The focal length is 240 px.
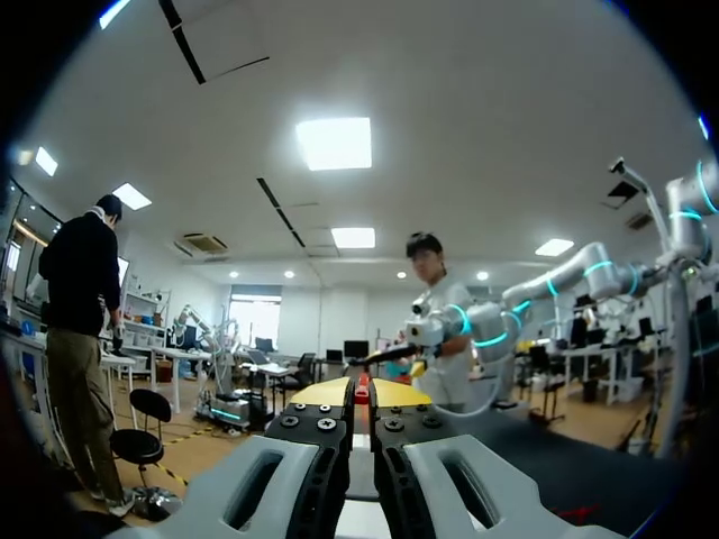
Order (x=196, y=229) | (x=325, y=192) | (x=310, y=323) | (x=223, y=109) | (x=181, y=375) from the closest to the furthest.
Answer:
(x=223, y=109) < (x=325, y=192) < (x=196, y=229) < (x=181, y=375) < (x=310, y=323)

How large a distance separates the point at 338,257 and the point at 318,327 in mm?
1994

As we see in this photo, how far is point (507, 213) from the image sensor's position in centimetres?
270.3

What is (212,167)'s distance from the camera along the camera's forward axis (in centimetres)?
187.9

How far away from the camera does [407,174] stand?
218.8cm

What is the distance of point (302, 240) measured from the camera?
358.4 cm

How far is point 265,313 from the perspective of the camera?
543.8 centimetres

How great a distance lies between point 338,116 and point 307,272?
11.294 feet

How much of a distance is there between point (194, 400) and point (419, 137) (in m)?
4.270

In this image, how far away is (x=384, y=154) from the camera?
193.9 centimetres

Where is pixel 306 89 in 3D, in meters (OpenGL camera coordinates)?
(-0.414, 1.329, -1.251)

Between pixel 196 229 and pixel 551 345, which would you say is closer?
pixel 196 229

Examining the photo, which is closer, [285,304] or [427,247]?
[427,247]

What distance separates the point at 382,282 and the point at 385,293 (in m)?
0.359

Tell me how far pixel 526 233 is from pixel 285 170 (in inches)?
139.72

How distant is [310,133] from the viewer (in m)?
1.590

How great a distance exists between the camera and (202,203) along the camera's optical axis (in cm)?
242.6

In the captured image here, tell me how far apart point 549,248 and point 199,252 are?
679.7 cm

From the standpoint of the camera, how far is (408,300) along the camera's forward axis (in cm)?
539.9

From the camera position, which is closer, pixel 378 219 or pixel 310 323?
pixel 378 219

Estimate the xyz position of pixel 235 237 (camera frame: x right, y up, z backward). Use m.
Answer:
(-2.067, 0.641, -3.366)

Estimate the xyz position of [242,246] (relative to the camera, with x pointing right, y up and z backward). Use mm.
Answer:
(-2100, 533, -3670)

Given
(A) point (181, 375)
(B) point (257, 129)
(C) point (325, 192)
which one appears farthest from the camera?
(A) point (181, 375)
